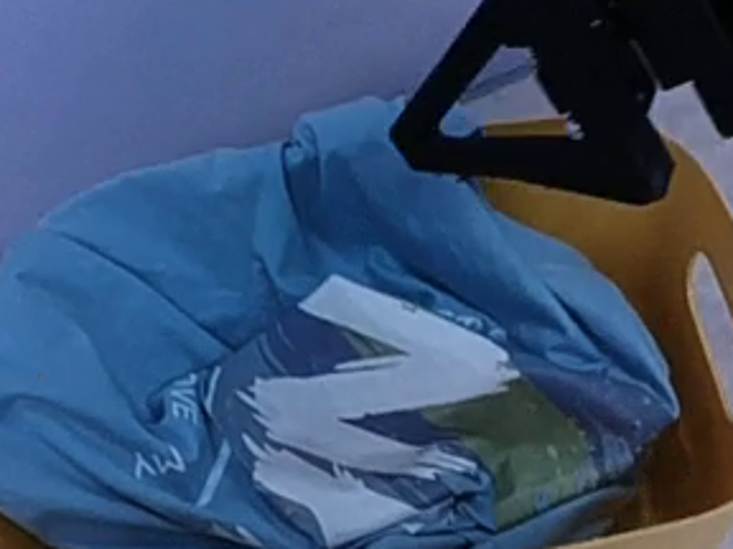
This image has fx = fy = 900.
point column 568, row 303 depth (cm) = 39.4
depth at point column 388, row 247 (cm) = 43.2
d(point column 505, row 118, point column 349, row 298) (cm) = 29.2
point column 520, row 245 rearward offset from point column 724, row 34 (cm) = 21.1
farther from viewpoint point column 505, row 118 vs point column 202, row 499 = point column 505, row 118
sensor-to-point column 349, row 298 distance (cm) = 35.3
